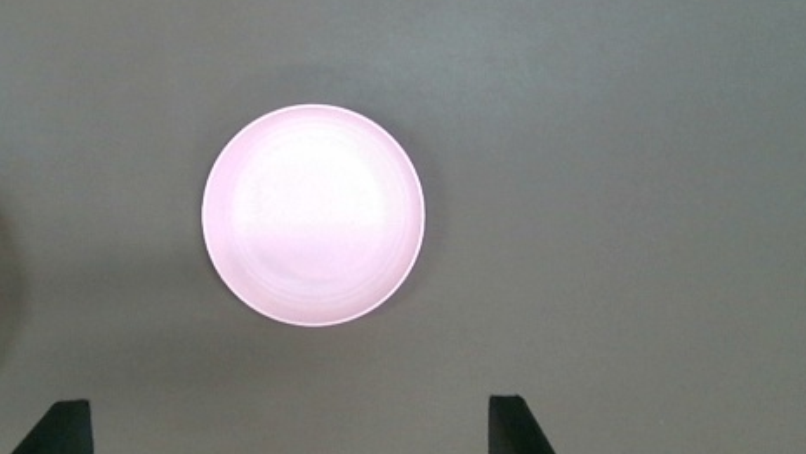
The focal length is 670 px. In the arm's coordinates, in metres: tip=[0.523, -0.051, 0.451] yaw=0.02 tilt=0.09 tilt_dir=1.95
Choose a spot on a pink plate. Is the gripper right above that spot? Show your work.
Pink plate: pixel (315, 200)
Where the gripper would land: (335, 214)
Gap right in the image ≈ -0.019 m
Gap up in the image ≈ 0.012 m
Image right, in the arm's axes = (cos(yaw), sin(yaw)) = (cos(0.02), sin(0.02)) = (1.000, 0.020)
Image up, in the arm's axes = (-sin(yaw), cos(yaw)) = (-0.020, 1.000)
Move = gap right · image right + gap up · image up = -0.019 · (1.000, 0.020) + 0.012 · (-0.020, 1.000) = (-0.019, 0.012) m
New position = tip + move = (0.523, -0.051) + (-0.019, 0.012) = (0.504, -0.039) m
Distance to move = √((-0.019)² + 0.012²) = 0.022 m
Lined up (within 0.02 m)? 0.022 ≥ 0.02, so no
